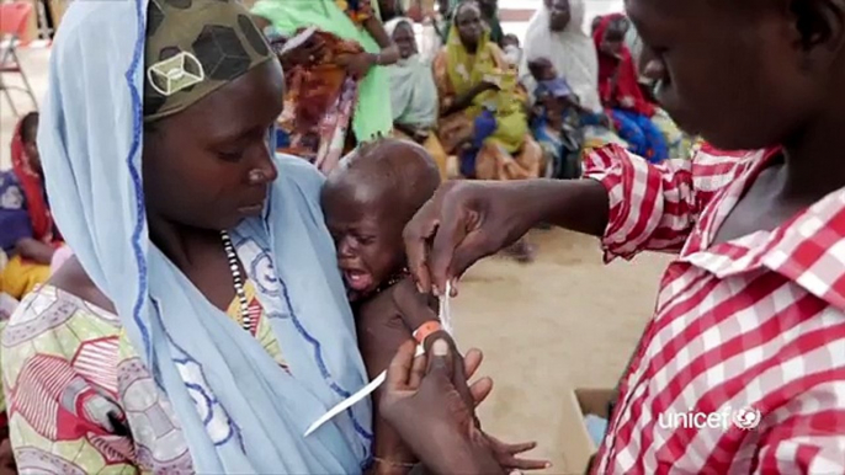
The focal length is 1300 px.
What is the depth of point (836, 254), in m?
1.097
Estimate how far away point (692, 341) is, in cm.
116.0
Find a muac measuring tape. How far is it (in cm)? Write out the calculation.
Position in the image: (383, 375)
Edges: (304, 436), (451, 293)
Apparent span = √((451 − 304)² + (436 − 293)²) = 205 px
Actual span ≈ 23.0 cm
Depth = focal length × actual span ÷ apparent span = 1300 × 23.0 ÷ 205 = 145.9 cm
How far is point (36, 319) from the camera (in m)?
1.442
